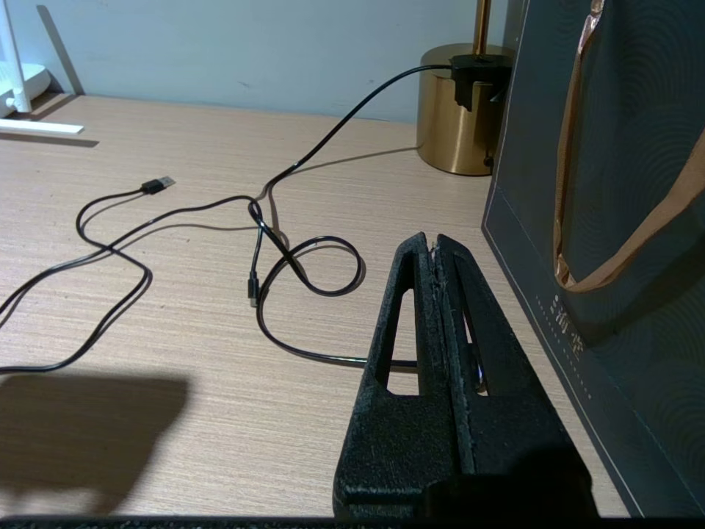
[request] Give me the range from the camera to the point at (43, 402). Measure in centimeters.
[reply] 33.9 cm.
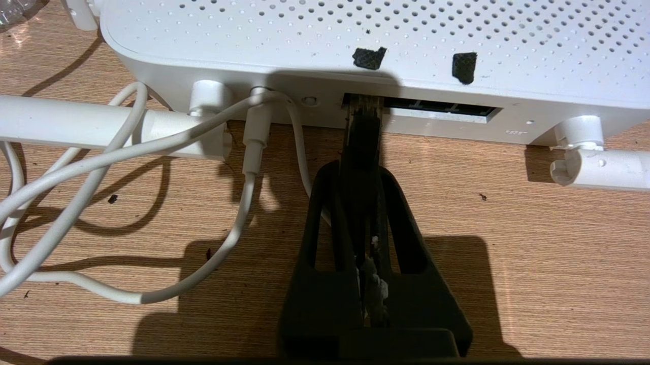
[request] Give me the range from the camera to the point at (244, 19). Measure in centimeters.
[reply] 10.2 cm.
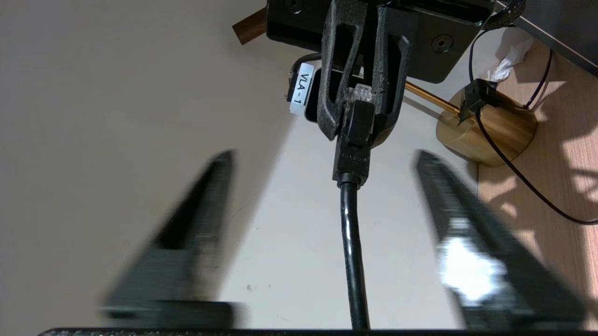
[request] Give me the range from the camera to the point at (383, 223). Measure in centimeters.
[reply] 44.6 cm.
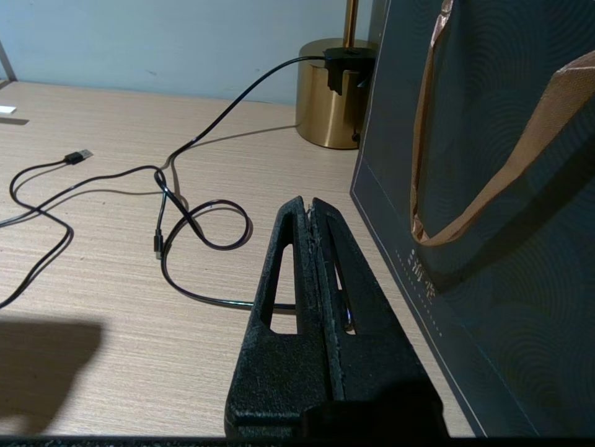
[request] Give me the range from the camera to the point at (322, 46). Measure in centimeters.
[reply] 53.5 cm.
